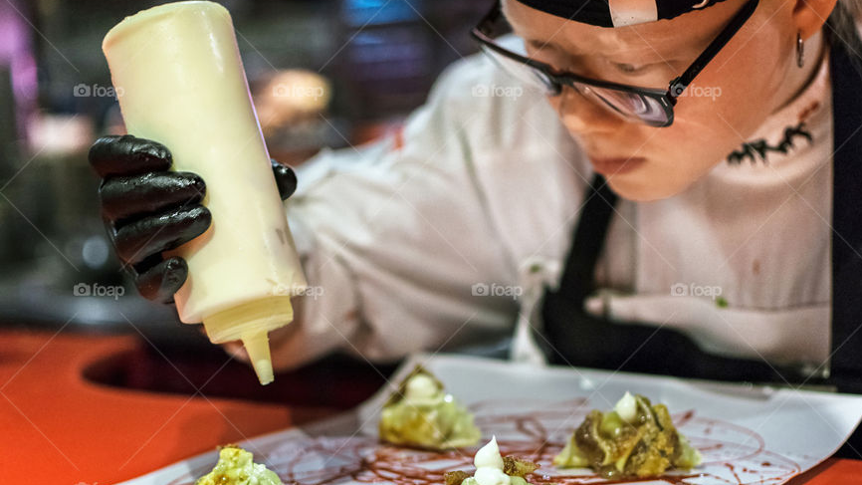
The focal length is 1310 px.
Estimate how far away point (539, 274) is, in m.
1.07
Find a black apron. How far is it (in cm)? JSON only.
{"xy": [846, 283], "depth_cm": 86.6}
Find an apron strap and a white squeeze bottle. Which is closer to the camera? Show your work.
Apron strap: pixel (854, 217), depth ≈ 86.7 cm
White squeeze bottle: pixel (225, 153), depth ≈ 70.5 cm
Compare the depths: 70.5 < 86.7
Answer: white squeeze bottle
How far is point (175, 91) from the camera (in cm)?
69.9
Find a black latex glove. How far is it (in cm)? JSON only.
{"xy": [155, 208], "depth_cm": 71.6}
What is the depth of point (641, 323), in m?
1.01
